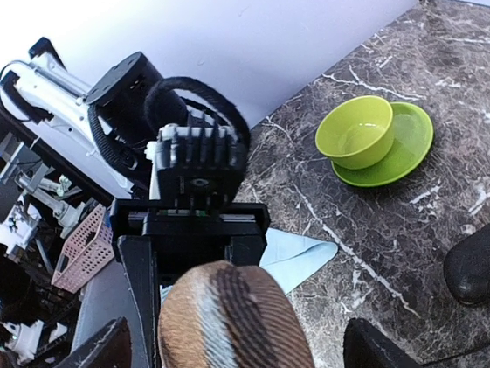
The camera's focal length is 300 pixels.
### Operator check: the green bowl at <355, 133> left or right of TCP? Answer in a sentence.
From the hand's current position, the green bowl at <355, 133> is to the right.

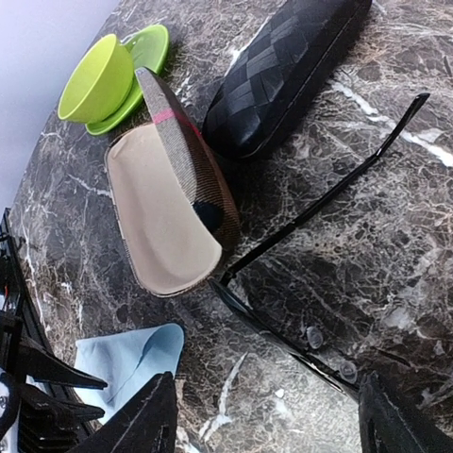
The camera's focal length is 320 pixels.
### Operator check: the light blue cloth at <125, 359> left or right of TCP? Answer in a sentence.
From the hand's current position, the light blue cloth at <125, 359> is to the left.

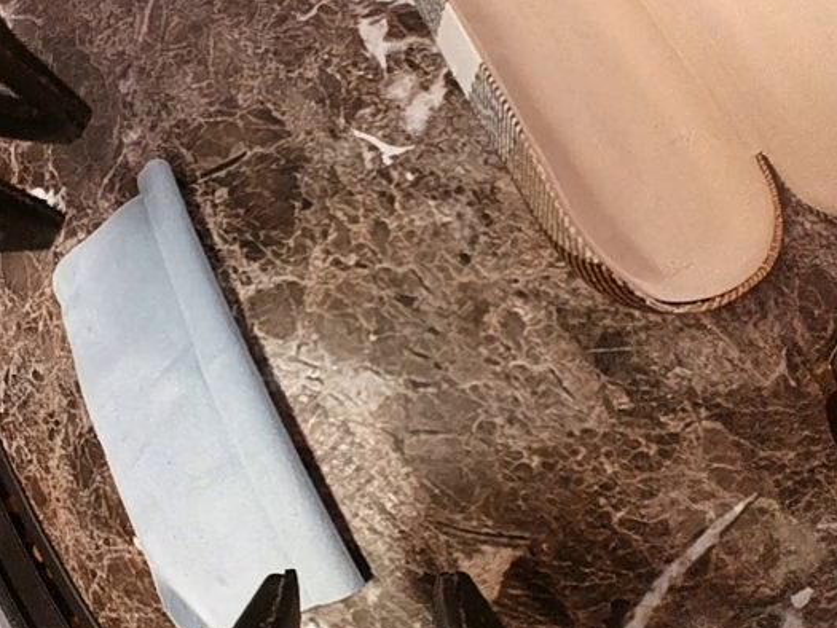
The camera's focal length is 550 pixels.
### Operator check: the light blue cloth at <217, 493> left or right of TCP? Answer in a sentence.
From the hand's current position, the light blue cloth at <217, 493> is to the left.

